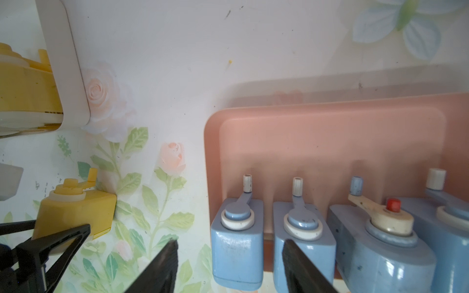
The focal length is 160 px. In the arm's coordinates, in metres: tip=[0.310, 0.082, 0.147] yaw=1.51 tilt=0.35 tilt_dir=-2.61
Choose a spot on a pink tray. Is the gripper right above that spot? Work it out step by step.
Pink tray: pixel (330, 139)
Spot straight below the gripper: (249, 178)
Error right in the picture ≈ 0.094 m
Error up in the picture ≈ 0.047 m
Picture right, in the arm's axes = (cos(yaw), sin(yaw)) = (cos(1.51), sin(1.51)) = (0.061, 0.998)
Picture up, in the arm's axes = (-sin(yaw), cos(yaw)) = (-0.998, 0.061)
Move = error right × picture right + error up × picture up = 0.094 × (0.061, 0.998) + 0.047 × (-0.998, 0.061) = (-0.041, 0.097) m
New position = tip + move = (0.310, 0.082) + (-0.041, 0.097) = (0.269, 0.179) m
Length of the move = √((-0.041)² + 0.097²) = 0.105 m
Lined up (within 0.02 m)? 0.105 ≥ 0.02, so no
